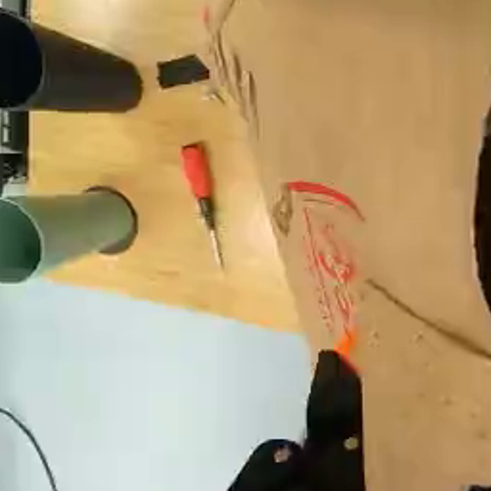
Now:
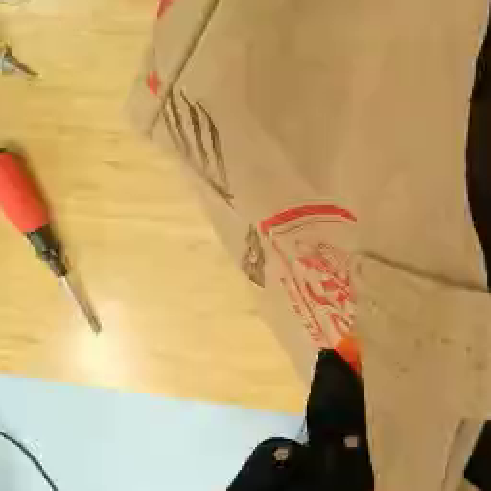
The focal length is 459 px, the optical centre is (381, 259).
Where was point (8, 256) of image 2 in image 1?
[176, 215]
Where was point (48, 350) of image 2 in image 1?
[184, 283]
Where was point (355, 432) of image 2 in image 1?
on the gripper
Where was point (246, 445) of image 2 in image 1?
[246, 448]
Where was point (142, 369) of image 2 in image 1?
[248, 302]
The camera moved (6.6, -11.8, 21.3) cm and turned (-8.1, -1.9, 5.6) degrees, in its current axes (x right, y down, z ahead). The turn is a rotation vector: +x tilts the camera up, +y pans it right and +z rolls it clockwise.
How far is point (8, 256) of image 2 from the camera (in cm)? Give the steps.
Match in image 1: (176, 215)
Lens distortion: small
With the camera's turn undone = (176, 215) rotated by (8.1, 1.9, -5.6) degrees = (183, 169)
Disparity in x = 183 - 8 = 175 px
Pixels from centre = 183 - 381 = -198 px
Depth = (focal length × move right - pixels from centre × move ahead) / disparity = (459 × 6.6 - (-198) × 21.3) / 175 = (3029.4 - (-4217.4)) / 175 = 7246.8 / 175 = 41.4 cm
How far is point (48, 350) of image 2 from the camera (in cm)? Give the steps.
Match in image 1: (184, 283)
Lens distortion: small
With the camera's turn undone = (184, 283) rotated by (8.1, 1.9, -5.6) degrees = (202, 236)
Disparity in x = 202 - 48 = 154 px
Pixels from centre = 202 - 381 = -179 px
Depth = (focal length × move right - pixels from centre × move ahead) / disparity = (459 × 6.6 - (-179) × 21.3) / 154 = (3029.4 - (-3812.7)) / 154 = 6842.1 / 154 = 44.4 cm
